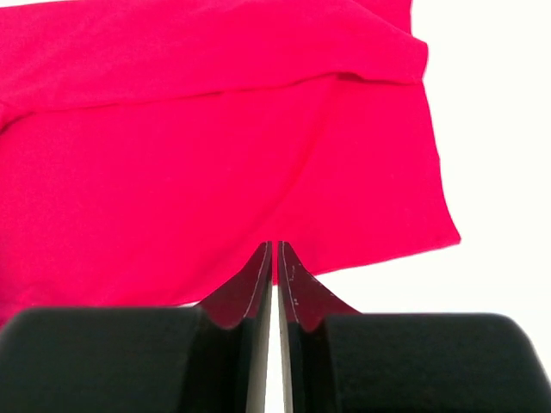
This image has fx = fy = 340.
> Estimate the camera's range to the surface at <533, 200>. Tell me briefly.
Maybe 35.2 cm.
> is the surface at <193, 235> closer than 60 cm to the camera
Yes
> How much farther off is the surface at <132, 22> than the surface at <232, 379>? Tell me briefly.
I'd say 29.1 cm.
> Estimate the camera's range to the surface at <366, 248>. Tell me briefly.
About 33.4 cm from the camera.
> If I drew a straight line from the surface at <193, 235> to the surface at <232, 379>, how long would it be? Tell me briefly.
I'd say 27.7 cm.
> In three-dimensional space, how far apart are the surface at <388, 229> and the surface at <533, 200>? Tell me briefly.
The distance is about 16.3 cm.
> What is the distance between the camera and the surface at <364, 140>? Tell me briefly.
It's about 34.7 cm away.
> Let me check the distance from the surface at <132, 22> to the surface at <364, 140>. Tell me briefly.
Roughly 27.5 cm.
